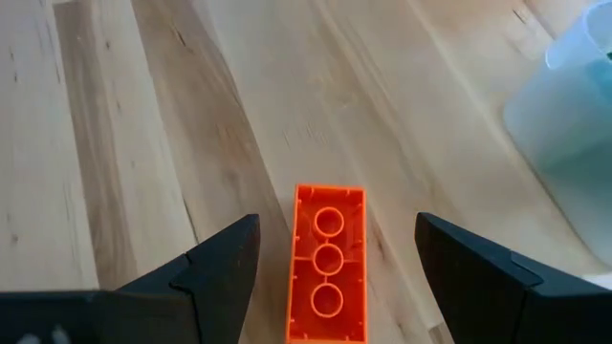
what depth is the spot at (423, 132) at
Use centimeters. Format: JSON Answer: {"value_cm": 18.2}
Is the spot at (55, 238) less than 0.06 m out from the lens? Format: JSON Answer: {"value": false}
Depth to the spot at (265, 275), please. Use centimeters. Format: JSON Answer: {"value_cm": 14.6}
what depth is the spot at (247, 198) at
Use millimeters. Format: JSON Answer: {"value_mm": 158}
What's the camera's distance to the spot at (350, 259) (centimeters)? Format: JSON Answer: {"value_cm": 13.2}
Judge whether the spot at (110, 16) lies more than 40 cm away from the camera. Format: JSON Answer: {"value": false}
